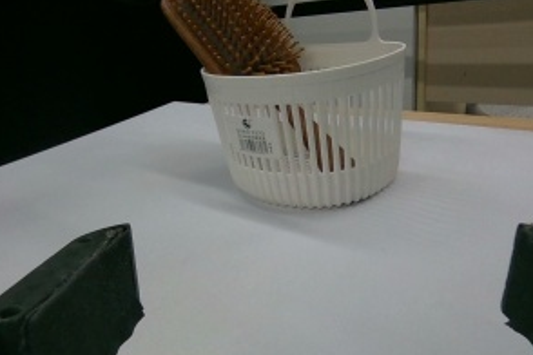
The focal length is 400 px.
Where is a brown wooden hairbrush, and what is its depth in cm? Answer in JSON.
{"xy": [238, 37], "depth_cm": 31.6}
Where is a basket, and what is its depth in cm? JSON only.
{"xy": [309, 122], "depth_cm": 26.0}
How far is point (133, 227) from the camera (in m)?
0.317
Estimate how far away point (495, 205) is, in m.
0.270
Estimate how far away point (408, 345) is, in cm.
18.0
